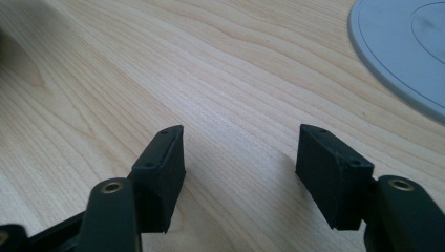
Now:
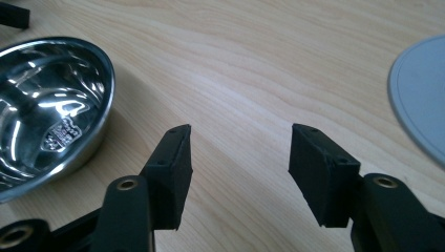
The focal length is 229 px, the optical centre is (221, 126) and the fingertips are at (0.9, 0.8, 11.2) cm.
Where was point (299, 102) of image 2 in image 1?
[243, 35]
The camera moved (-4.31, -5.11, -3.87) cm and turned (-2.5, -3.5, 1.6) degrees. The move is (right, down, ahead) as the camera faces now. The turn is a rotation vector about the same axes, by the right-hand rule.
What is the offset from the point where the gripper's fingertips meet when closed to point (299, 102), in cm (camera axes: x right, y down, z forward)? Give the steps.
Match in image 1: (243, 35)
Lens distortion: small
With the camera's turn undone = (243, 35) rotated by (2.5, 3.5, -1.6) degrees = (255, 22)
Shift in y = 22 - 102 = -80 px
Pixels from centre = 22 - 126 = -104 px
Depth = (focal length * move down - pixels from centre * move ahead) / shift = (229 * (-5.11) - (-104) * (-3.87)) / (-80) = (-1170.19 - 402.48) / (-80) = -1572.67 / (-80) = 19.7 cm
Right of the camera = (x - centre x) * depth / focal length = (299 - 221) * 19.7 / 229 = 6.7 cm
Down from the camera = (y - centre y) * depth / focal length = (102 - 126) * 19.7 / 229 = -2.1 cm
Offset = (right, down, depth) - fingertips = (6.7, -2.1, 19.7) - (0.9, 0.8, 11.2) = (5.8, -2.9, 8.5) cm
Between the fingers? no
